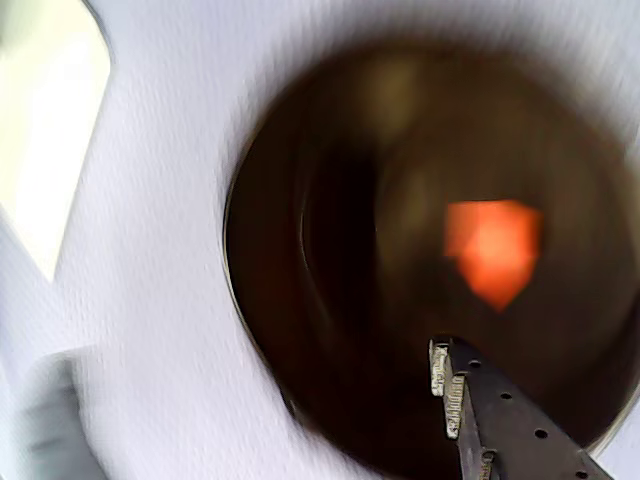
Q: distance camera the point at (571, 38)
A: 24.1cm
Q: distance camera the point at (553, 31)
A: 24.3cm
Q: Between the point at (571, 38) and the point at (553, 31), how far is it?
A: 1.0cm
